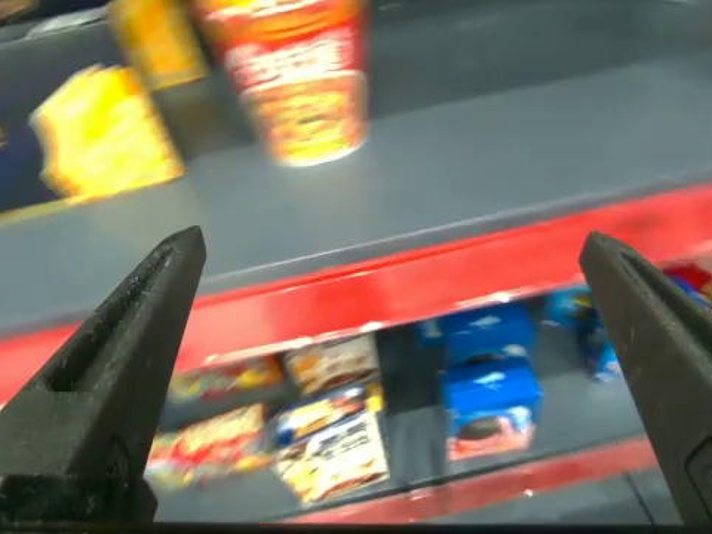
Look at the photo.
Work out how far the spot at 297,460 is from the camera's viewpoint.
482 mm
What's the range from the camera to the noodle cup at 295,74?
272 mm
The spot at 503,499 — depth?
602 mm
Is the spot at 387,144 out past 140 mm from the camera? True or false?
True
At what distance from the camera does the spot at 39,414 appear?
73 mm
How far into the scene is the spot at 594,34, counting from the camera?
401 mm
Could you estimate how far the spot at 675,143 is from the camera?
299 mm
